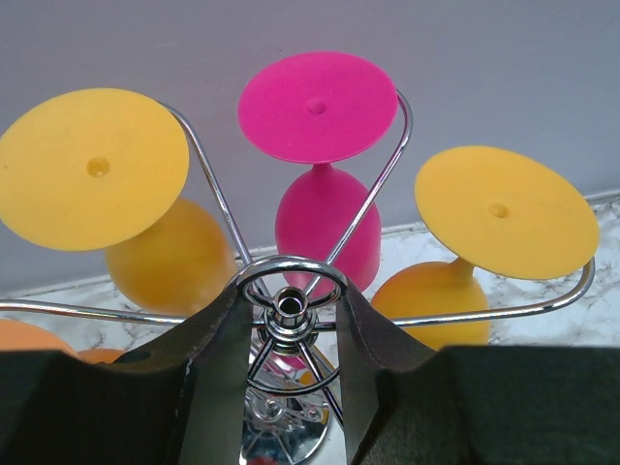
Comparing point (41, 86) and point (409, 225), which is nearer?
point (41, 86)

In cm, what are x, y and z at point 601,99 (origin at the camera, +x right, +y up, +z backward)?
(30.5, 14.6, -39.8)

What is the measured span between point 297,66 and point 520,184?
0.112 meters

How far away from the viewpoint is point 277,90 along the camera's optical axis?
17.0 centimetres

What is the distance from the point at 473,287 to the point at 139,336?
1.267 ft

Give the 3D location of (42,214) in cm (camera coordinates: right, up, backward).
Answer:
(-9.7, 0.8, -13.4)

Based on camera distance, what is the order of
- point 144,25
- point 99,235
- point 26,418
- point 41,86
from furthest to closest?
point 41,86 > point 144,25 > point 99,235 > point 26,418

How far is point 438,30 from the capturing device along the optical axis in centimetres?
26.6

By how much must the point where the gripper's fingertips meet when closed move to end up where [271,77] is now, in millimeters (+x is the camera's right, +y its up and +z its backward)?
(-12, 93, -26)

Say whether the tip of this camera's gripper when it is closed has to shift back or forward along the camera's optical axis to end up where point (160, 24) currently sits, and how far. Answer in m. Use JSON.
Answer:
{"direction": "forward", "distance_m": 0.070}

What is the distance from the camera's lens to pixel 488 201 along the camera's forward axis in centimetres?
15.1

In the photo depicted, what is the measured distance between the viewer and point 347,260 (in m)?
0.227

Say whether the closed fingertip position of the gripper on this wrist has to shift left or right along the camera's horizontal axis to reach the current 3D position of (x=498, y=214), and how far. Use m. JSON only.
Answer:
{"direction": "right", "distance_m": 0.079}

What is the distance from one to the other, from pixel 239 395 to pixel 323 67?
14.3cm

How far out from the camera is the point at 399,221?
21.76 inches

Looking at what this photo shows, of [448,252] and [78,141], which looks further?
[448,252]

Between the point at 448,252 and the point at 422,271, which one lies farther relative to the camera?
the point at 448,252

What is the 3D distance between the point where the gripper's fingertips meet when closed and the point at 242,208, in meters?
0.289

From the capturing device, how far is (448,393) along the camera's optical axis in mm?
37

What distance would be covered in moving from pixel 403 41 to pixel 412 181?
0.686ft

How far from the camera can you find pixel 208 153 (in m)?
0.329

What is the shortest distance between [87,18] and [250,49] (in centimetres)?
9.2

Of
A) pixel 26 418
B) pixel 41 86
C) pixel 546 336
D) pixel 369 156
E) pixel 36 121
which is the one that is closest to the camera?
pixel 26 418

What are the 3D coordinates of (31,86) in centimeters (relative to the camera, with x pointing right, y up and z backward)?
(-17.8, 9.5, -23.8)

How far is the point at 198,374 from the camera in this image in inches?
2.85

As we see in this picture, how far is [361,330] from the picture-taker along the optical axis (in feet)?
0.300

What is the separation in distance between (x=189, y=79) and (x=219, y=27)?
0.044 meters
